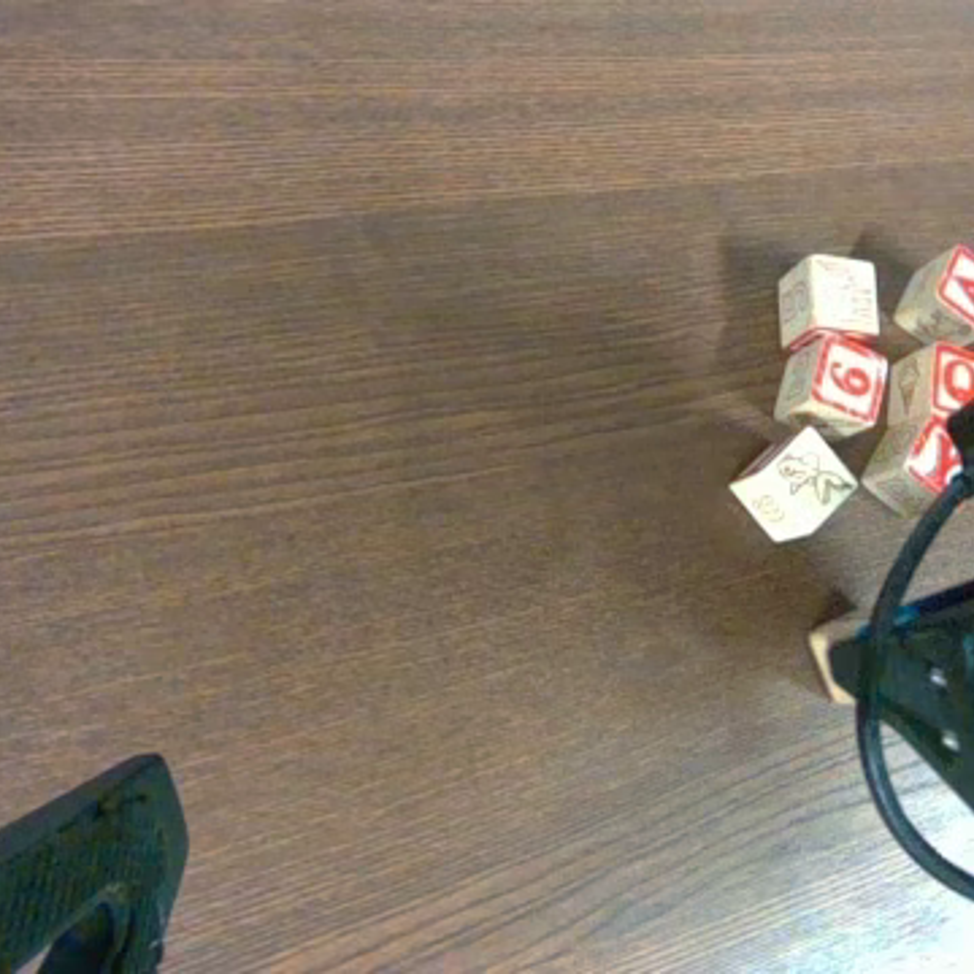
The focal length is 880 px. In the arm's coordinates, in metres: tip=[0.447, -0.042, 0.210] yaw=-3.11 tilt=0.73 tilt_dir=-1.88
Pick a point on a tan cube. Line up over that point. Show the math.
Tan cube: pixel (956, 293)
Spot straight below the gripper: (430, 722)
Offset right in the image ≈ 0.206 m
Offset up in the image ≈ 0.175 m
Image right, in the arm's axes = (cos(yaw), sin(yaw)) = (cos(-3.11), sin(-3.11)) = (-1.000, -0.032)
Image up, in the arm's axes = (-sin(yaw), cos(yaw)) = (0.032, -1.000)
Move = offset right × image right + offset up × image up = 0.206 × (-1.000, -0.032) + 0.175 × (0.032, -1.000) = (-0.200, -0.182) m
New position = tip + move = (0.447, -0.042) + (-0.200, -0.182) = (0.247, -0.224) m
Length of the move = √((-0.200)² + (-0.182)²) = 0.270 m
Already lined up (within 0.02 m)? 0.270 ≥ 0.02, so no
